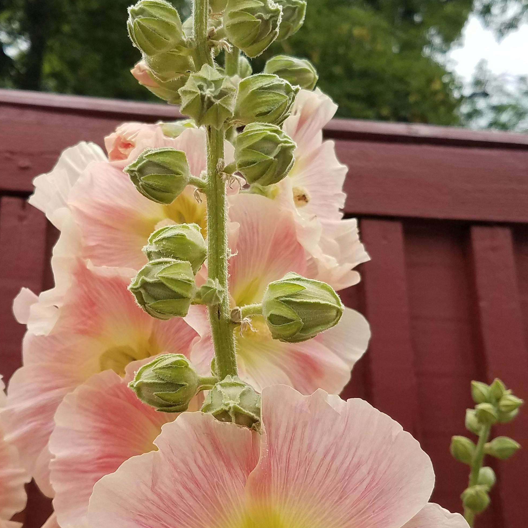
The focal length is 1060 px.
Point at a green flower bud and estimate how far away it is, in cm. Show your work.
Position in the image: (300, 308)
Endpoints: (262, 309), (342, 307)
Size in pixels = √((342 - 262)² + (309 - 307)²) = 80 px
Real size ≈ 2.2 cm
Distance from the camera = focal length · real size / size in pixels = 1060 · 2.2 / 80 = 29.1 cm
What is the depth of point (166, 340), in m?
0.338
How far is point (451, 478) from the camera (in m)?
0.742
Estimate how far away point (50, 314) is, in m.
0.345
